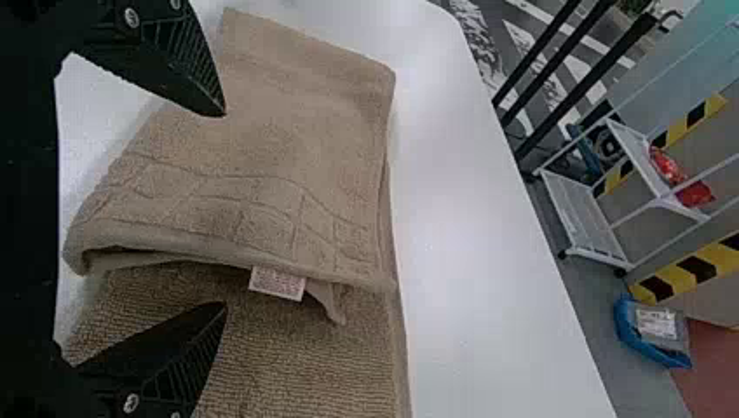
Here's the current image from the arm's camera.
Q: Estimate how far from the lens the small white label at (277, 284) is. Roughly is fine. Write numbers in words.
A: twenty centimetres
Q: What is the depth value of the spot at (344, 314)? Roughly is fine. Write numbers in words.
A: twenty-three centimetres
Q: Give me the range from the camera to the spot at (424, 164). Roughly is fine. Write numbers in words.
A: thirty-seven centimetres
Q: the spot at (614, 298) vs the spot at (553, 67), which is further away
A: the spot at (553, 67)
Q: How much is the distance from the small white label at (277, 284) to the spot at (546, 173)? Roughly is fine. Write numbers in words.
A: two hundred fourteen centimetres
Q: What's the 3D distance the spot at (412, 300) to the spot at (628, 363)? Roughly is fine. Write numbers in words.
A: one hundred seventy-three centimetres
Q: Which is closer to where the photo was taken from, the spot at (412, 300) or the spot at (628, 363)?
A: the spot at (412, 300)
